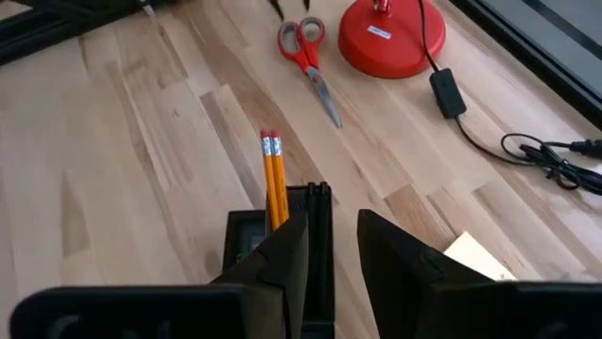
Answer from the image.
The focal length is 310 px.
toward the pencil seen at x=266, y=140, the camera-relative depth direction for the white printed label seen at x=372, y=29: closer
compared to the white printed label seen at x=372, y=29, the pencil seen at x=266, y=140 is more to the left in this shot.
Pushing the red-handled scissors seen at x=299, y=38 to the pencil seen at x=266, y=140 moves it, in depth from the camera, closer
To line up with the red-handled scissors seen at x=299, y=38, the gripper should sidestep left.
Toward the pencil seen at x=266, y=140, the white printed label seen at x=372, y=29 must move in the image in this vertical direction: down.
